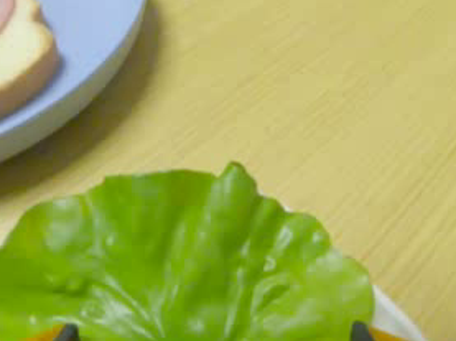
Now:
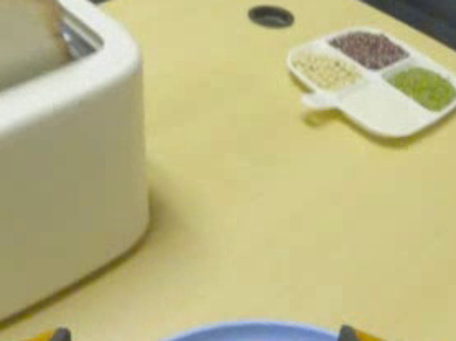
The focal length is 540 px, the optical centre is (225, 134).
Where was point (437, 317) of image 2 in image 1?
out of view
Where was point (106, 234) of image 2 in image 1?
out of view
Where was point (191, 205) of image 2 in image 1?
out of view
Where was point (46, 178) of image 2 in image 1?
out of view
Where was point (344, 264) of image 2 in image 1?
out of view
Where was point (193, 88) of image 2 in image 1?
out of view
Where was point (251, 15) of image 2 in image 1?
out of view
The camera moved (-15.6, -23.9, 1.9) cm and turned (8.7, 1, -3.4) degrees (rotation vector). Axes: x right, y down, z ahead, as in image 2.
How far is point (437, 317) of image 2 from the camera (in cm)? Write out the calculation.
Same point in image 1: out of view, so can't triangulate
Depth ≈ 33.5 cm
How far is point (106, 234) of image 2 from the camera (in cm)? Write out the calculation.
Same point in image 1: out of view, so can't triangulate
Depth ≈ 31.5 cm
